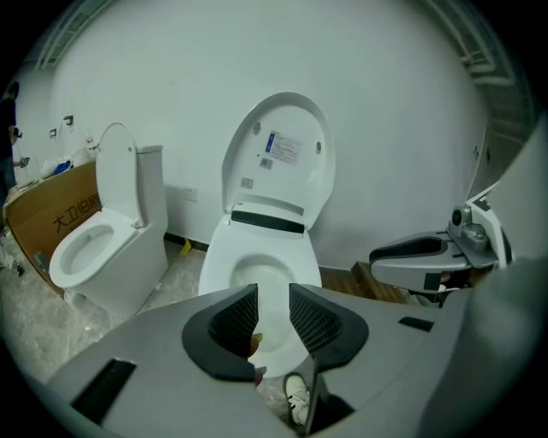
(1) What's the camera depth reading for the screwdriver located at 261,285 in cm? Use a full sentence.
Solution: I don't see a screwdriver.
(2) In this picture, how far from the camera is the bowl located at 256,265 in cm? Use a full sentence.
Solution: The camera's distance to the bowl located at 256,265 comes out to 57 cm.
